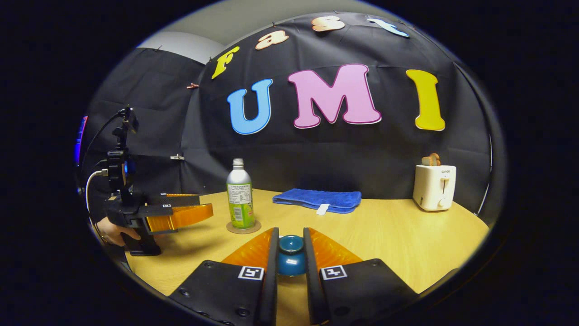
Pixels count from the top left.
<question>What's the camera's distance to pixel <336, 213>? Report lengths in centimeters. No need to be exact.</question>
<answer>47</answer>
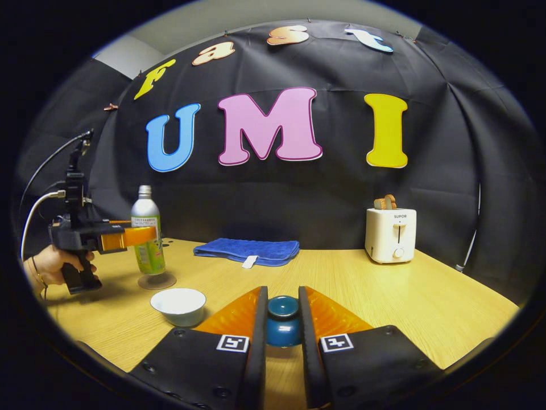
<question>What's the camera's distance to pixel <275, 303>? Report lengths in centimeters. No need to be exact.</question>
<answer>11</answer>
